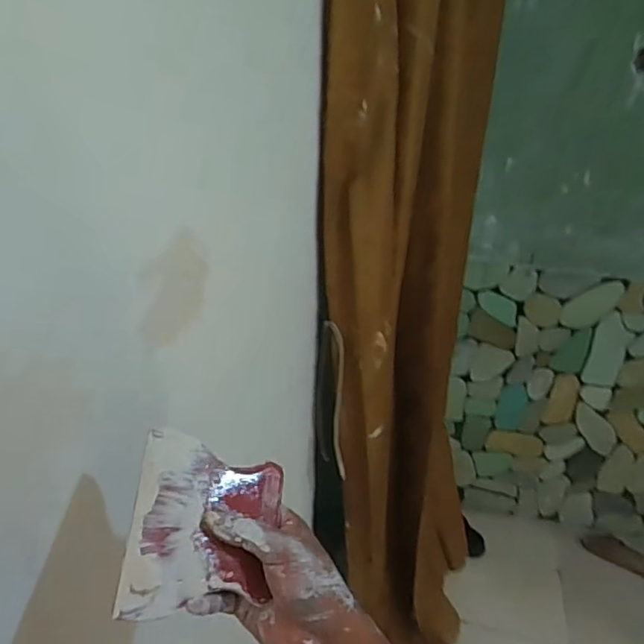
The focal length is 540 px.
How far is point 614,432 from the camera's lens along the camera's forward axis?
179.2 cm

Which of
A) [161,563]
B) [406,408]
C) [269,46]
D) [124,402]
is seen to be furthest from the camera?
[406,408]

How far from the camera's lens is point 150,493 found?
37.6 centimetres

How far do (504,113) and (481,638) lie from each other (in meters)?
1.506

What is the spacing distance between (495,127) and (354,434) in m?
0.964

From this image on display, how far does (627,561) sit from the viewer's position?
190.4 centimetres

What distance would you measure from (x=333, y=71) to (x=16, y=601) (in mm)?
644

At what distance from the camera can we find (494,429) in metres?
1.904

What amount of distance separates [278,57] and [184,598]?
52.7 cm

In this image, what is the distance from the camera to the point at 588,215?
1419mm

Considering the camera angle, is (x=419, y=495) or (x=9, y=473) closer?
(x=9, y=473)

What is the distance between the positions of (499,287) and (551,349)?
26.1cm

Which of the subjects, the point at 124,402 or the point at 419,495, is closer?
the point at 124,402

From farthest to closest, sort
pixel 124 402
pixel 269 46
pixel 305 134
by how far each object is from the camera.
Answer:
pixel 305 134 > pixel 269 46 > pixel 124 402

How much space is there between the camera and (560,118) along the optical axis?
4.485 feet

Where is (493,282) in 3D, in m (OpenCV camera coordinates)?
(0.518, -0.121, 1.638)

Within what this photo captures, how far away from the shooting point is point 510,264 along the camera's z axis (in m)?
1.585

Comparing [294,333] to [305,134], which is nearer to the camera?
[305,134]

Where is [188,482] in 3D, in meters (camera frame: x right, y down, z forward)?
(-0.096, 0.116, 0.390)

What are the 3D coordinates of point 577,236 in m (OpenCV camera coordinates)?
(0.691, -0.231, 1.464)

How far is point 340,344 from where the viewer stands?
0.869 meters

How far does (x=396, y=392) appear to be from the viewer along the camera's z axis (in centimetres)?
118.6

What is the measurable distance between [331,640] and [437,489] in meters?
1.437
